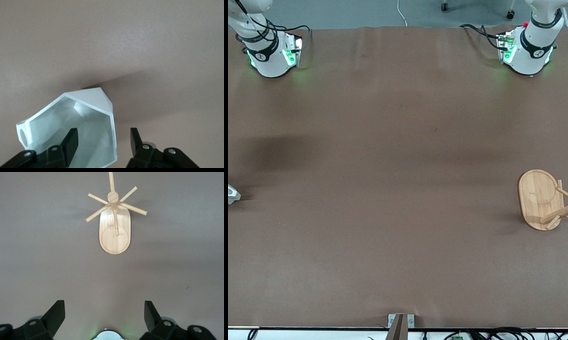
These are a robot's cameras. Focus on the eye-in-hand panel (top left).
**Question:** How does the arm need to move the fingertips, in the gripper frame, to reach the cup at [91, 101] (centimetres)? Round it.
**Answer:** 1 cm to the left, 4 cm up, 1 cm back.

